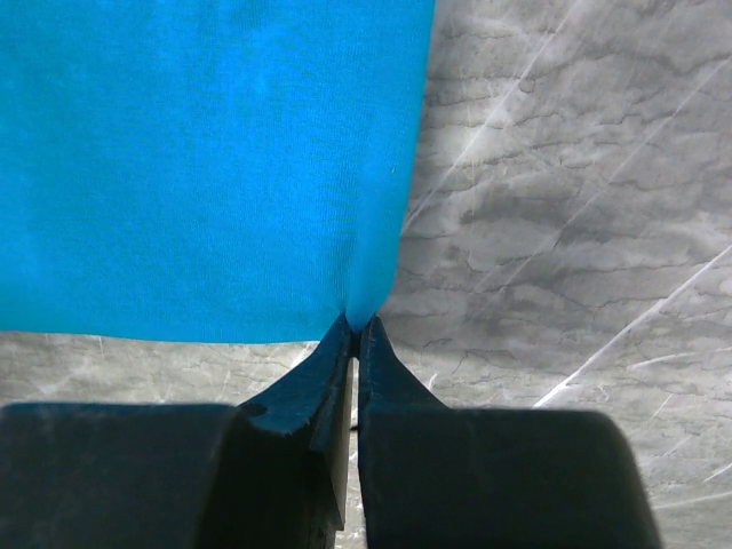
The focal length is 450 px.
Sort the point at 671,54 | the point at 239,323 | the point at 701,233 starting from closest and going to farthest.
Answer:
the point at 671,54
the point at 701,233
the point at 239,323

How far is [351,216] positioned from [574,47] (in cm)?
6.8

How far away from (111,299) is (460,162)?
0.126m

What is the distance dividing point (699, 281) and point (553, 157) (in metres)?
0.059

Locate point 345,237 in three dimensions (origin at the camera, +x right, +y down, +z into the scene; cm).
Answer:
(-0.9, -1.0, 13.2)

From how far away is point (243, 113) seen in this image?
116 millimetres

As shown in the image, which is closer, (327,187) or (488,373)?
(327,187)

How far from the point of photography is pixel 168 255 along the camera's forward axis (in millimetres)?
142

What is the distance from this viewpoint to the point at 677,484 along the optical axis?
0.574 ft

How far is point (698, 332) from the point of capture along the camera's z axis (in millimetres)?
136

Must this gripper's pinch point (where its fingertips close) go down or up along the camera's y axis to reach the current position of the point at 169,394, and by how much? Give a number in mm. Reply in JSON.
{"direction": "down", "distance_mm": 32}

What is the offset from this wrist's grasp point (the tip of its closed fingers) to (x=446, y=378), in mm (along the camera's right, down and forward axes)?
(31, 19, 11)

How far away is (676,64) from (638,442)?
13.1 cm

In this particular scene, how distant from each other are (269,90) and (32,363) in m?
0.163

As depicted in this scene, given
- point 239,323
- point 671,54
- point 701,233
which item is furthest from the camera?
point 239,323

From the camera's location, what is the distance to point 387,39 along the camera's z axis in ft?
0.338

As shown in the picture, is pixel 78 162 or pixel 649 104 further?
pixel 78 162

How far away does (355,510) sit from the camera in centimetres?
6.5

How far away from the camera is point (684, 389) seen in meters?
0.148

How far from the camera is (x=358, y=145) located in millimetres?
117

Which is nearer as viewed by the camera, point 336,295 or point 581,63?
point 581,63

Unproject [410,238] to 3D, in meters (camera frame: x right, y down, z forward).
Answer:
(0.010, -0.010, 0.131)

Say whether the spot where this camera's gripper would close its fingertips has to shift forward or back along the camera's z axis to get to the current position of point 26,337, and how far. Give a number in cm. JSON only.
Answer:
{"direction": "forward", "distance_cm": 3.0}

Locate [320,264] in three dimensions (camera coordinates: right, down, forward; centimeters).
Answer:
(-1.7, -0.2, 13.8)

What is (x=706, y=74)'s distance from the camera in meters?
0.099

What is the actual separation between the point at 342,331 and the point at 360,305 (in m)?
0.017

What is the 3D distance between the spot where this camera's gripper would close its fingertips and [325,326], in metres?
0.012
